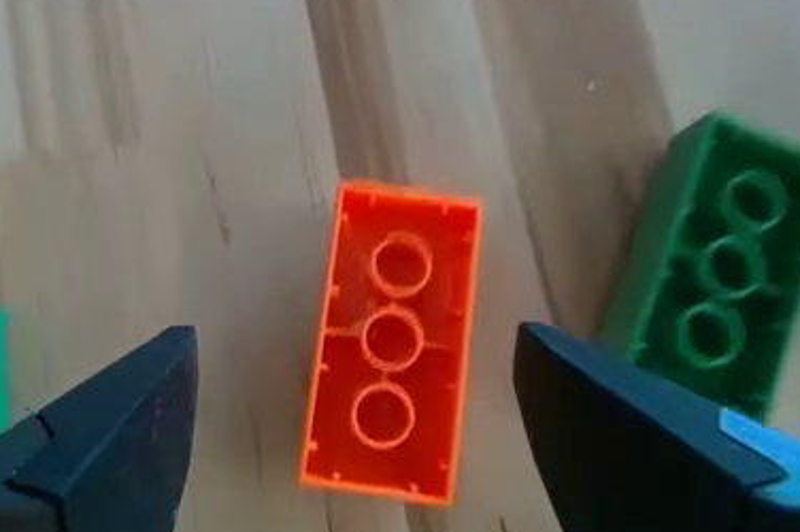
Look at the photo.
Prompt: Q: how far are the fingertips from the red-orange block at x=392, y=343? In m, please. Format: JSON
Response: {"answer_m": 0.041}

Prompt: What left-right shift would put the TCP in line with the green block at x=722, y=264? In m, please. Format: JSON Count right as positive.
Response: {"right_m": 0.084}

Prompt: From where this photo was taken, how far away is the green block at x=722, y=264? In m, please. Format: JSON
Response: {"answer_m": 0.153}

